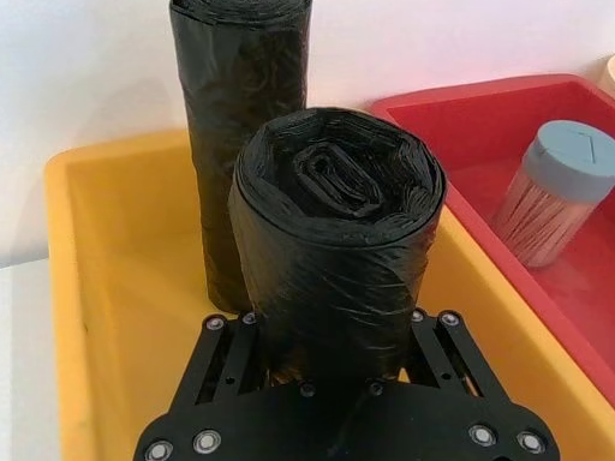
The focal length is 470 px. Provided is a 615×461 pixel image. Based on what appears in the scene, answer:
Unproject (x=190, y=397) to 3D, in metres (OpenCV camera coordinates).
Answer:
(-0.031, 0.044, 0.124)

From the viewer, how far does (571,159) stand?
0.265 metres

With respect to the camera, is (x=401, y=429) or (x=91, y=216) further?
(x=91, y=216)

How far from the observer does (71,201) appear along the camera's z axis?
0.242 m

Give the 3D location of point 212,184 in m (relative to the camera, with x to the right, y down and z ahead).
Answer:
(-0.040, -0.020, 0.201)

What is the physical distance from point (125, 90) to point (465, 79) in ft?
0.726

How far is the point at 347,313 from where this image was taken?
0.351 ft

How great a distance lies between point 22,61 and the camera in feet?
0.725

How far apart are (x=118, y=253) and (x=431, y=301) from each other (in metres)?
0.190

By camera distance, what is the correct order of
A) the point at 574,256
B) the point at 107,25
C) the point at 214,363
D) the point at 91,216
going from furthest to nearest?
the point at 574,256 → the point at 91,216 → the point at 107,25 → the point at 214,363

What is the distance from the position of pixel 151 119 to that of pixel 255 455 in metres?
0.216

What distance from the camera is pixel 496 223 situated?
0.326 metres

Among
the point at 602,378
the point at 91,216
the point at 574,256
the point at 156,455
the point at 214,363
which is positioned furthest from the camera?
the point at 574,256

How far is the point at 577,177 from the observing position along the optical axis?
0.262m

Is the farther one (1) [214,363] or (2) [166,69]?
(2) [166,69]

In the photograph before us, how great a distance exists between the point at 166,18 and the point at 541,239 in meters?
0.254

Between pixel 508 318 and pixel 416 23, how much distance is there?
180 millimetres

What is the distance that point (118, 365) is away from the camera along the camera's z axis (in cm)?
23.9

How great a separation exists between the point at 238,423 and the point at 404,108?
9.59 inches

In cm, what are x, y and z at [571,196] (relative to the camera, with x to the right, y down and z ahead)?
(15.3, -2.0, 27.0)

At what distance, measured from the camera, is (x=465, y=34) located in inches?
11.67

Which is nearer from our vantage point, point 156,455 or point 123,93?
point 156,455

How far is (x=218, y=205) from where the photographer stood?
210mm
